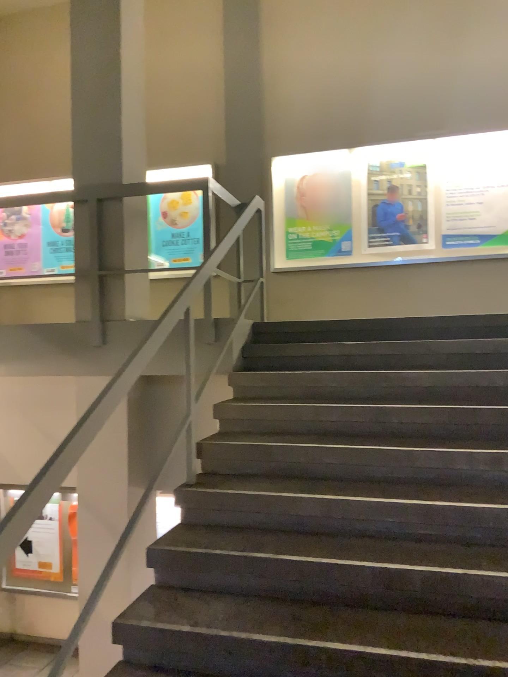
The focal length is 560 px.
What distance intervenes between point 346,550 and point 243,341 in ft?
5.94

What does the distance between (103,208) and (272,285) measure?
1.38 meters

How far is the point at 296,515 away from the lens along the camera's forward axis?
2422 millimetres

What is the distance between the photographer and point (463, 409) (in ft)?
9.47

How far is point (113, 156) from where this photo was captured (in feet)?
12.5

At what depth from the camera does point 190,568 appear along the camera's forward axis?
7.43 ft

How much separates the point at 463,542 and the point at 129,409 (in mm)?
2386

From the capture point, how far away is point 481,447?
2605mm

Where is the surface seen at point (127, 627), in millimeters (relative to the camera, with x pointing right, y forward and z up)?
(-460, 2061, -1081)

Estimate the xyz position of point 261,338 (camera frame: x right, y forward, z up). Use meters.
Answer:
(0.06, 3.80, -0.05)

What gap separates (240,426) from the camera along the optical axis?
307 cm

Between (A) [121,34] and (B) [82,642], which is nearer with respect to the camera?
(B) [82,642]

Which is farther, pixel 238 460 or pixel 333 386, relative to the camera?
pixel 333 386

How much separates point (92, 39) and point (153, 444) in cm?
278

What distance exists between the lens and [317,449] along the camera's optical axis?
274 centimetres

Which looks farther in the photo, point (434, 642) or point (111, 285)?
point (111, 285)

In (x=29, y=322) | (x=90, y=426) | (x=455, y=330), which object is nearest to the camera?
(x=90, y=426)

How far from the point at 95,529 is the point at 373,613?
2231 millimetres

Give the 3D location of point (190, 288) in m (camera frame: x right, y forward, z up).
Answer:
(-0.31, 2.80, 0.21)

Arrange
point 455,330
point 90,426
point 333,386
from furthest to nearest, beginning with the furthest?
point 455,330, point 333,386, point 90,426

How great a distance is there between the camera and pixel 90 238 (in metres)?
3.74

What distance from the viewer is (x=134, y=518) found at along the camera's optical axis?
150 inches

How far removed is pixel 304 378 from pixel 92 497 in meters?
1.59
